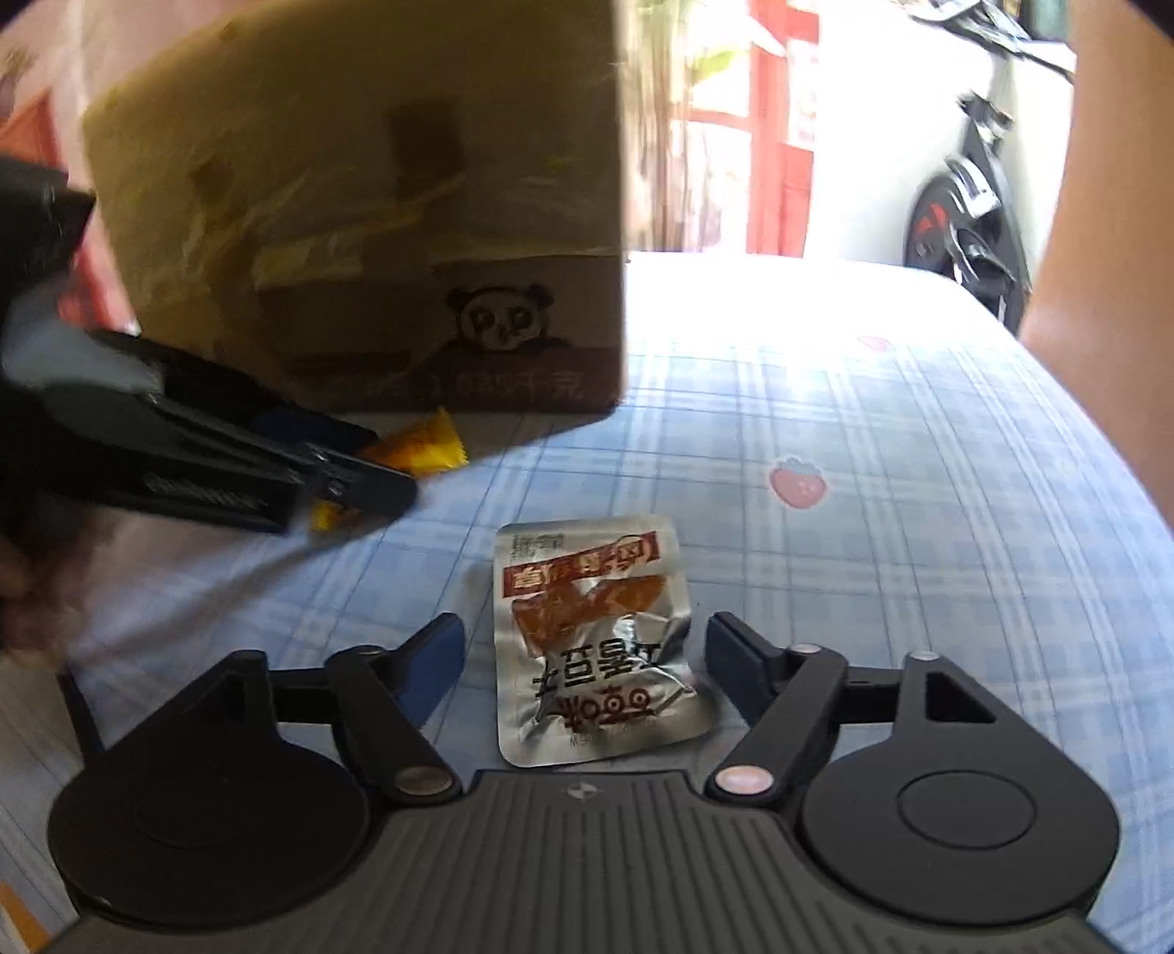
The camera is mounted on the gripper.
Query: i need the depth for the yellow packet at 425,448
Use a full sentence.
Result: From where the picture was taken, the yellow packet at 425,448 is about 22.9 centimetres away.
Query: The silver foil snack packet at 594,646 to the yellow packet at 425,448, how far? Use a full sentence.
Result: As the crow flies, the silver foil snack packet at 594,646 to the yellow packet at 425,448 is 13.1 centimetres.
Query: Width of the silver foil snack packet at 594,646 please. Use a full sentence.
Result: The silver foil snack packet at 594,646 has a width of 5.2 centimetres.
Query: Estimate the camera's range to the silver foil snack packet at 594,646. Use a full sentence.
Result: The camera sees the silver foil snack packet at 594,646 at a depth of 13.5 centimetres.
